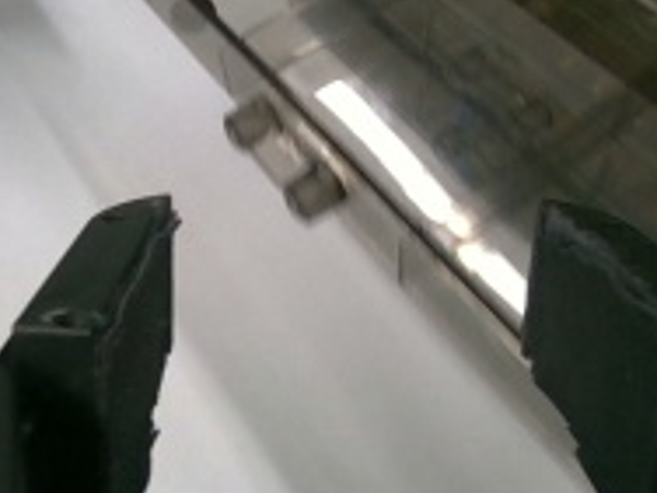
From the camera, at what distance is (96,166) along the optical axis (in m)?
0.279

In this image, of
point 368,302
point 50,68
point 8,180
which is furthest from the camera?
point 50,68

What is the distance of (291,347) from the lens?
24.0 centimetres

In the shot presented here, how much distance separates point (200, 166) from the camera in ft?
0.911

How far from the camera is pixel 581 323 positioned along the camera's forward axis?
9.0cm

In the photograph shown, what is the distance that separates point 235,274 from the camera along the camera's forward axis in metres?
0.254

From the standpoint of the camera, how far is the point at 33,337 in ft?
0.225

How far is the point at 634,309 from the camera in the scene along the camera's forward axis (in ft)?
0.261

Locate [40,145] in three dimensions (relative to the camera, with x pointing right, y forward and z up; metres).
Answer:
(-0.112, 0.286, 0.039)

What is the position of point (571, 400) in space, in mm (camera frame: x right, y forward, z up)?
(29, 94, -18)

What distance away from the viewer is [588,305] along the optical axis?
89 millimetres

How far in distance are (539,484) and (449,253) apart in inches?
4.13

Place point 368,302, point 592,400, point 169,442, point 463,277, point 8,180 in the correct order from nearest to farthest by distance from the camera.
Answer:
point 592,400 < point 463,277 < point 169,442 < point 368,302 < point 8,180

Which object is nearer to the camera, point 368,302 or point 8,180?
point 368,302

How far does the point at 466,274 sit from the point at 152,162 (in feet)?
0.582

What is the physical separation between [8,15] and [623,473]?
32.4 cm

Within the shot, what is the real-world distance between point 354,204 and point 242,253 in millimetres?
98

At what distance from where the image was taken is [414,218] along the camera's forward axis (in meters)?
0.148

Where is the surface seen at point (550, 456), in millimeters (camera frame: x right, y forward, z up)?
(61, 220, -58)

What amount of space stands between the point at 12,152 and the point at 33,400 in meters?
0.240

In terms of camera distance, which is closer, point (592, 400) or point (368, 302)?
point (592, 400)

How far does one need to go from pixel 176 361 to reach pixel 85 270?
0.163 metres

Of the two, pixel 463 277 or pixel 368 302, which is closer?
pixel 463 277
